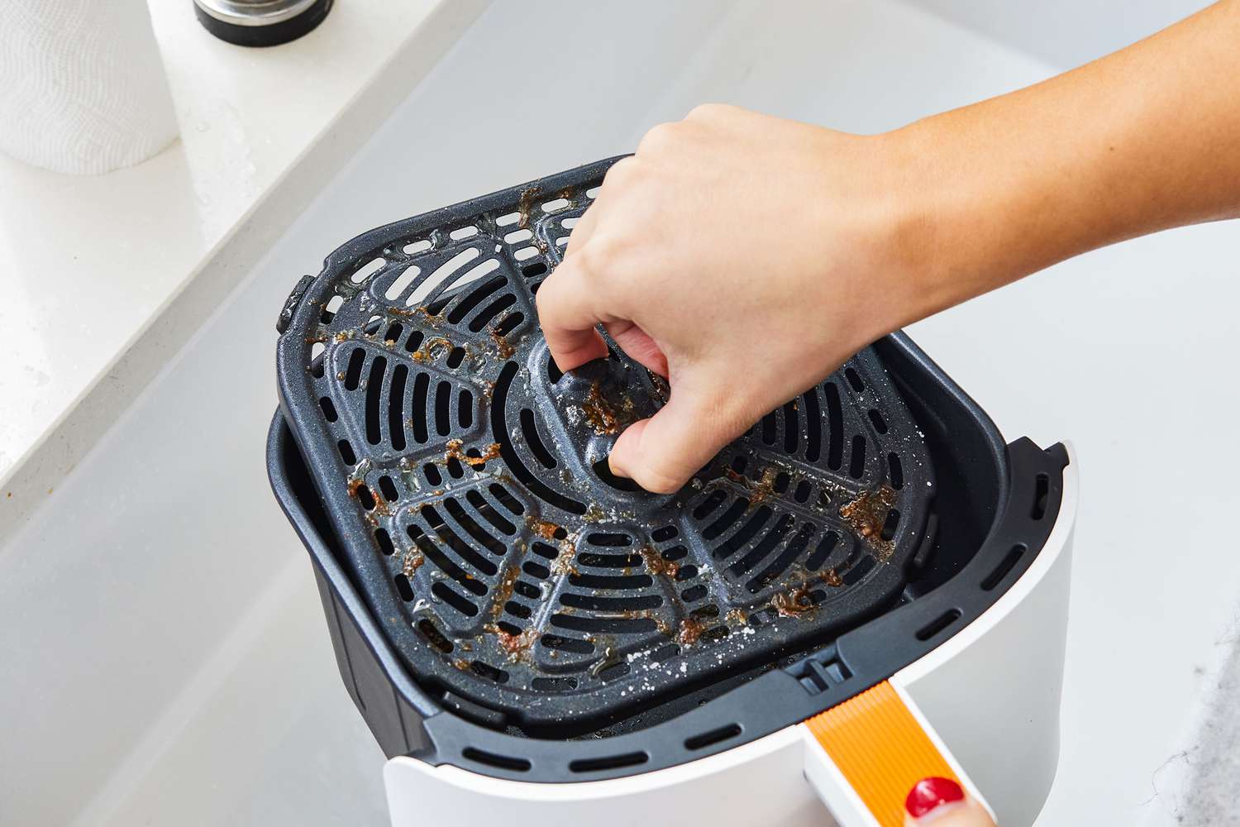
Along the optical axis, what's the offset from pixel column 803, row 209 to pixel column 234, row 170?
Approx. 18.0 cm
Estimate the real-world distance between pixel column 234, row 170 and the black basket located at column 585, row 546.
Approx. 22.9 cm
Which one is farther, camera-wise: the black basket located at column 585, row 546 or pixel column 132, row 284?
Pixel column 132, row 284
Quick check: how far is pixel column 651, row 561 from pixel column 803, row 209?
Approx. 11.8 cm
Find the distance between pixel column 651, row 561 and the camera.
Approx. 56.5 cm
